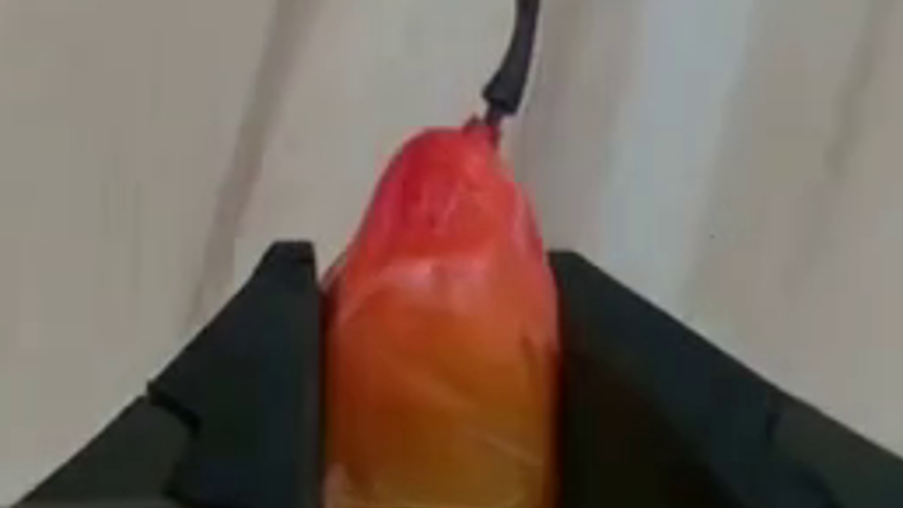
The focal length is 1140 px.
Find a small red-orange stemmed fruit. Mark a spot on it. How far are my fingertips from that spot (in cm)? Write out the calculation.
Where the fingertips would meet: pixel (432, 294), depth ≈ 11.0 cm
Small red-orange stemmed fruit: pixel (439, 373), depth ≈ 8.8 cm
Forward = object depth − fingertip depth = 8.8 − 11.0 = -2.2 cm
Right of the fingertips ≈ -0.1 cm
Down from the fingertips ≈ 0.2 cm
Total distance = √(forward² + right² + down²) = √((-2.2)² + (-0.1)² + 0.2²) = 2.2 cm
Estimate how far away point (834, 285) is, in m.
0.220
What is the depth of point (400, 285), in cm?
9.1
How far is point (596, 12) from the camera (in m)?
0.212
